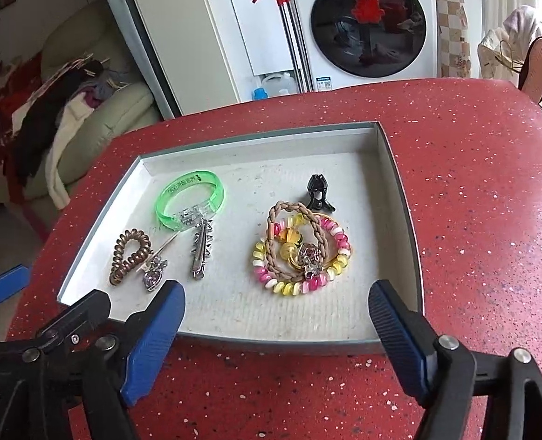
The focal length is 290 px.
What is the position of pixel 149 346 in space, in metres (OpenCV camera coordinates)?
(-0.039, 0.041, 0.079)

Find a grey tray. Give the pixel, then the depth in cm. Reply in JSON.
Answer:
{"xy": [396, 190], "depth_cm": 20.2}

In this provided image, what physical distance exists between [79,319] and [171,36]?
1.024 m

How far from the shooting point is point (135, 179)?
32.4cm

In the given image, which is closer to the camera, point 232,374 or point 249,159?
point 232,374

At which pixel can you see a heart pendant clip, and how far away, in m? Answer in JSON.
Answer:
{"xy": [153, 274], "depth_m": 0.230}

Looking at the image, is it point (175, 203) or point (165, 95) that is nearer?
point (175, 203)

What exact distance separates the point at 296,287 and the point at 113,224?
0.709 feet

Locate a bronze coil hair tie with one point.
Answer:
(130, 255)

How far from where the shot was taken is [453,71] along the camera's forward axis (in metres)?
1.005

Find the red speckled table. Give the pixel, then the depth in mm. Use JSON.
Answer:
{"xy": [517, 217], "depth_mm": 183}

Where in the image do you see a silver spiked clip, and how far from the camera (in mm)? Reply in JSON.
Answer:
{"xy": [201, 251], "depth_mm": 232}

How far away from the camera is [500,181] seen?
0.694ft

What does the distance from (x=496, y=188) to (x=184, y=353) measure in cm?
30.4

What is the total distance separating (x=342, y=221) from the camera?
0.752 feet

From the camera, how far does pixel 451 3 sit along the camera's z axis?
2.532ft

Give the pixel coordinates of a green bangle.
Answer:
[189, 199]

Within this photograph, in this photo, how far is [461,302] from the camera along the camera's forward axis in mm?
160

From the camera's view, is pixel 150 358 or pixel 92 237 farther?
pixel 92 237

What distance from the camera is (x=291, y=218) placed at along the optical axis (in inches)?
8.58

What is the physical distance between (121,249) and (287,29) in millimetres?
941

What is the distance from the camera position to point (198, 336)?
0.157 metres

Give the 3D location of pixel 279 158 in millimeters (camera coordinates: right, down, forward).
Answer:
(9, -66, 304)
